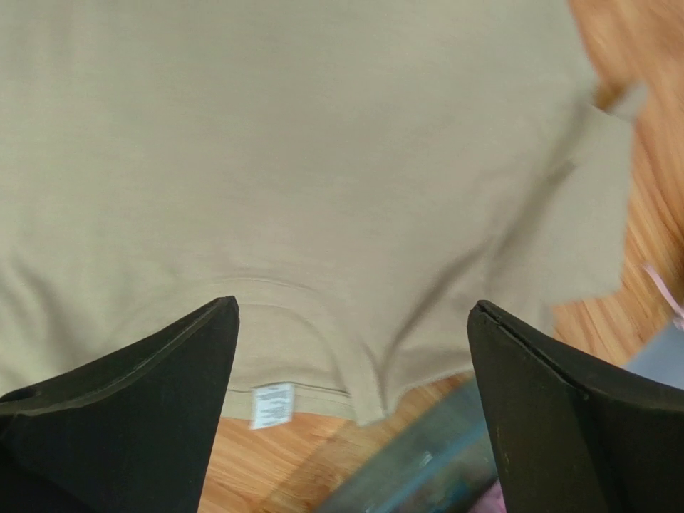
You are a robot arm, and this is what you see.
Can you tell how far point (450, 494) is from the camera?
435 mm.
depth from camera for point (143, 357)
95 mm.
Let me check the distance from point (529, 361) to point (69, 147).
259 mm.
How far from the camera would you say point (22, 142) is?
246 mm.
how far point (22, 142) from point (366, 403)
290 mm.
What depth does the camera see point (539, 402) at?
90 mm.
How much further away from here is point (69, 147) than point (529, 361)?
158 mm.
